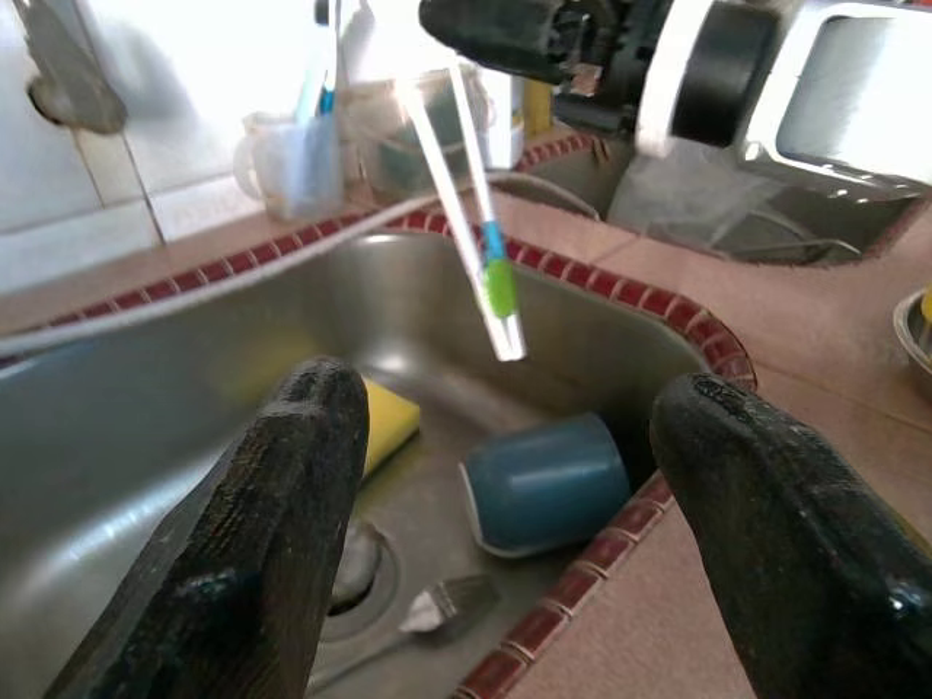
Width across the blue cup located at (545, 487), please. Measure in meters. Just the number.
0.100

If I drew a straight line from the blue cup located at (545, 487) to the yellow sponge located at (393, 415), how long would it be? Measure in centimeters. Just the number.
16.1

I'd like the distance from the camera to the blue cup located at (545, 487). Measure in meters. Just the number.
0.357

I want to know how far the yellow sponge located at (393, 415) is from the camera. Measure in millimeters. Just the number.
473

